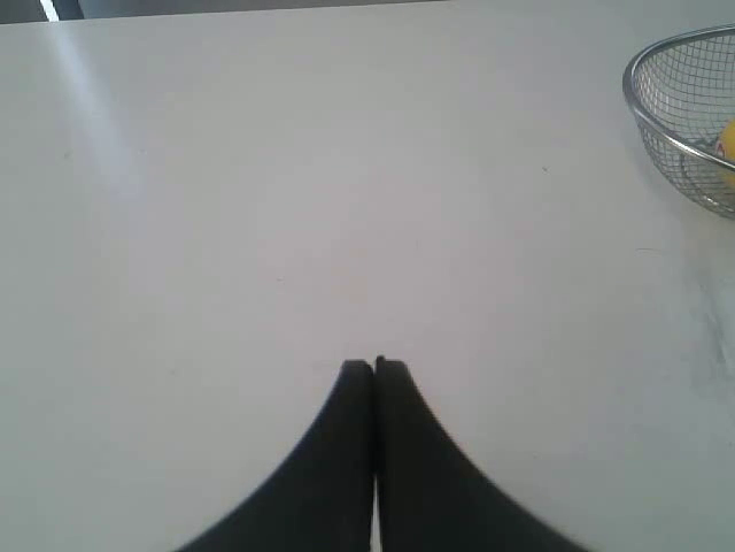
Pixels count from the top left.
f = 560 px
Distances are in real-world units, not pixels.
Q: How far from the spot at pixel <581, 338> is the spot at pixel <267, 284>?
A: 18.4 centimetres
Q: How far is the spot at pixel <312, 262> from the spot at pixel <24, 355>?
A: 16.9 centimetres
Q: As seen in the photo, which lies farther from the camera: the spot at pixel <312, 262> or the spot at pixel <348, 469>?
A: the spot at pixel <312, 262>
